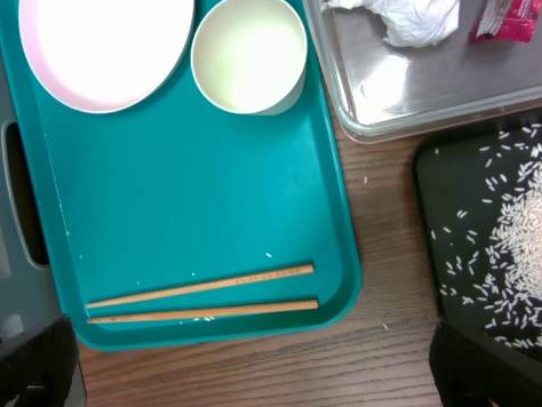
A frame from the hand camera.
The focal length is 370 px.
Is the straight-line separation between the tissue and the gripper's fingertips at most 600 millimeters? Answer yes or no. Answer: Yes.
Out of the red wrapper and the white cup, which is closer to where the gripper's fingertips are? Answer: The white cup.
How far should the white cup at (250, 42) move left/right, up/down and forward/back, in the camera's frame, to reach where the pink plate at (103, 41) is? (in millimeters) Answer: Left: 142 millimeters, up: 50 millimeters, forward: 115 millimeters.
